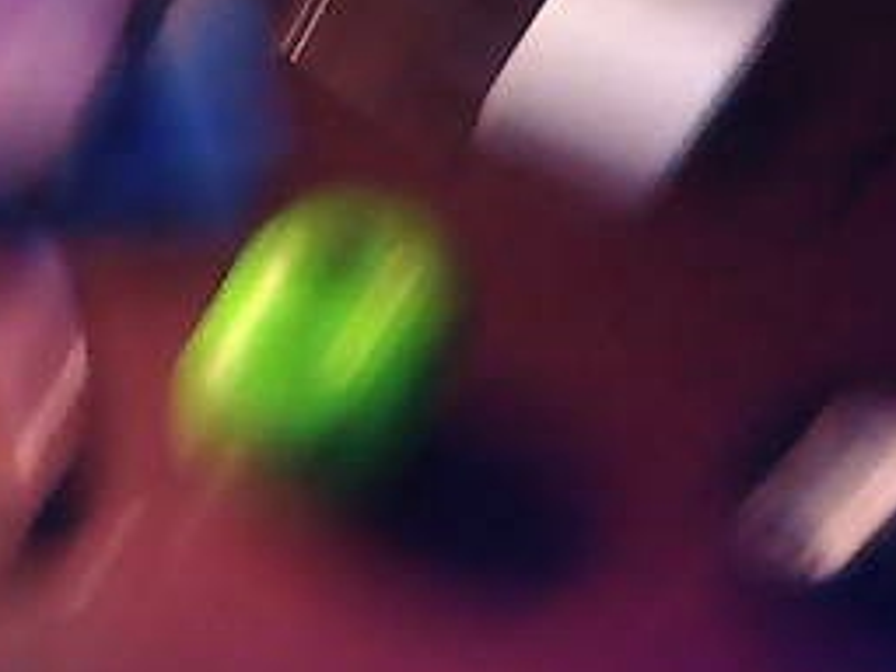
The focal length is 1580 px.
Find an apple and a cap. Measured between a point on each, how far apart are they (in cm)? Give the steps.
Apple: at (323, 334), depth ≈ 47.6 cm
Cap: at (848, 488), depth ≈ 51.7 cm
Difference across the image ≈ 17.7 cm
Depth difference = 51.7 − 47.6 = 4.1 cm
Total distance = √(difference across the image² + depth difference²) = √(17.7² + 4.1²) = 18.2 cm
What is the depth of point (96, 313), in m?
0.56
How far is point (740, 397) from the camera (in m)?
0.56
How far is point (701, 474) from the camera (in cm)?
53.9
